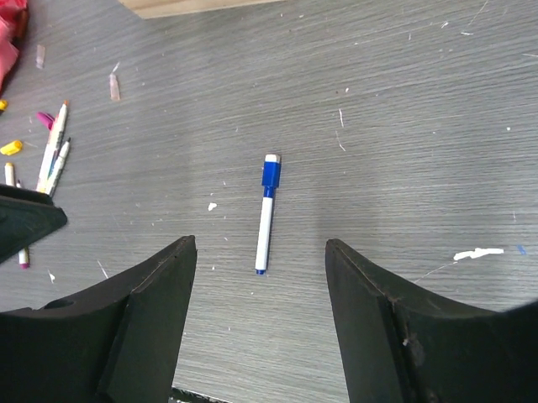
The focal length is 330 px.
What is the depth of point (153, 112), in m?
0.39
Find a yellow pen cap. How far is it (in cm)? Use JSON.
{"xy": [13, 147], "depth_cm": 49.9}
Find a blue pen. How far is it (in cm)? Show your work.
Pixel: (271, 167)
Edge pixels: (257, 274), (274, 155)
Size in the image = sqrt((274 - 257)**2 + (274 - 155)**2) = 120 px
Physical size ~ 11.0 cm
Distance from the camera = focal length * physical size / size in the image = 330 * 11.0 / 120 = 30.2 cm
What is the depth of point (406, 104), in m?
0.27
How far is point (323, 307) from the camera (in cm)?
28.3
